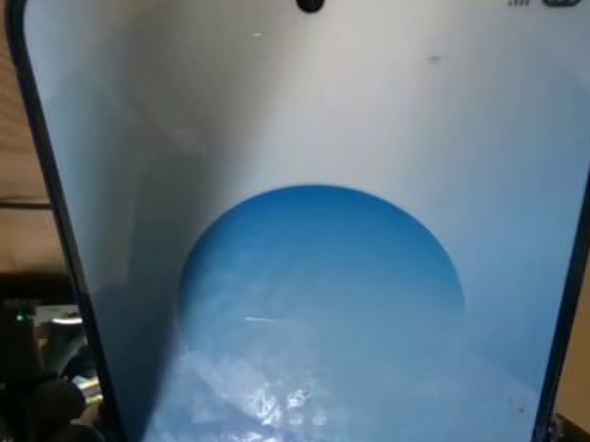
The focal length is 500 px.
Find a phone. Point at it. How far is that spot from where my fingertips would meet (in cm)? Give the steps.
Where the fingertips would meet: at (325, 436), depth ≈ 9.5 cm
Phone: at (324, 143), depth ≈ 6.7 cm
Ahead = object depth − fingertip depth = 6.7 − 9.5 = -2.8 cm
Right of the fingertips ≈ 0.0 cm
Down from the fingertips ≈ -4.9 cm
Distance = √(ahead² + right² + down²) = √((-2.8)² + 0.0² + (-4.9)²) = 5.6 cm
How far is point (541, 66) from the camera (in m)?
0.062
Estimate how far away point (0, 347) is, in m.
0.448
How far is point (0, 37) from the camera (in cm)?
18.2
